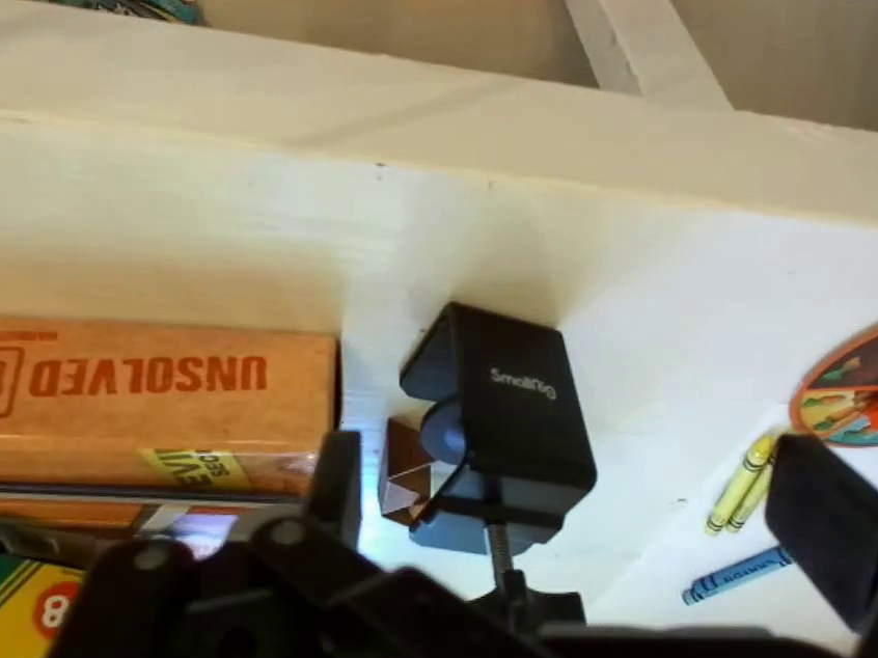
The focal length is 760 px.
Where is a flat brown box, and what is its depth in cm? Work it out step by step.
Position in the image: (42, 384)
Edges: (37, 482), (44, 319)
Span in the image = √((44 − 37)² + (482 − 319)²) = 163 px
Physical span ≈ 5.6 cm
Depth = focal length × physical span ÷ span in the image = 760 × 5.6 ÷ 163 = 26.1 cm
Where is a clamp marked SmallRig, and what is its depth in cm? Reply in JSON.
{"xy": [527, 406], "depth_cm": 25.0}
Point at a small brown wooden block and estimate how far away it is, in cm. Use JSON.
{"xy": [403, 471], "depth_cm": 32.1}
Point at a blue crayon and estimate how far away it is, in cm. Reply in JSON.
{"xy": [734, 577], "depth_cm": 46.5}
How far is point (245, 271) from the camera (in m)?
0.254
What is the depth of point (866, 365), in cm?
31.7
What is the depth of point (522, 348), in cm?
26.8
